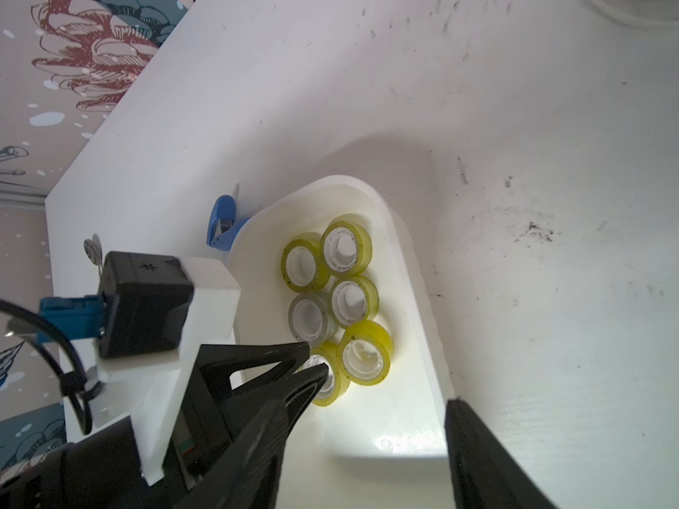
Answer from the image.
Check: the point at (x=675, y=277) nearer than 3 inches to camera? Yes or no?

no

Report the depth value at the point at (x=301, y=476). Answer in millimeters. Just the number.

294

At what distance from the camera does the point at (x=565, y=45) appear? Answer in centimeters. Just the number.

17.7

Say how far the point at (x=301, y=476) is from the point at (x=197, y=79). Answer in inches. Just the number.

18.5

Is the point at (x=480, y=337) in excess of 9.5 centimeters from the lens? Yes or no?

yes

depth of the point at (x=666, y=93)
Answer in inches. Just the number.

5.9

